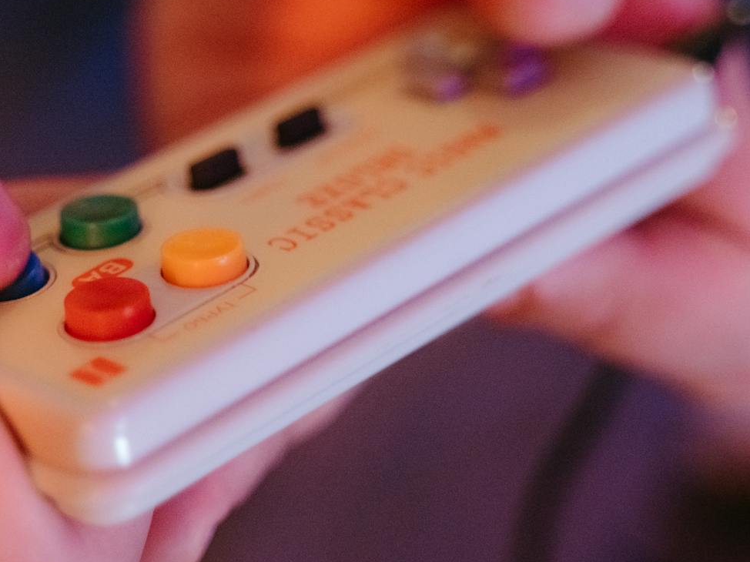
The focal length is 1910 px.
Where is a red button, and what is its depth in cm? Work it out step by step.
Position in the image: (107, 309)
Edge pixels: (65, 316), (152, 302)
Size in pixels = sqrt((152 - 65)^2 + (316 - 302)^2) = 88 px
Real size: about 1.0 cm
Depth = focal length * real size / size in pixels = 1910 * 1.0 / 88 = 21.7 cm
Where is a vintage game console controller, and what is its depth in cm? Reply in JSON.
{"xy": [317, 247], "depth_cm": 23.6}
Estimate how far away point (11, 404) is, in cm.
21.1
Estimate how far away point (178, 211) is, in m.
0.254
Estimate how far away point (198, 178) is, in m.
0.259
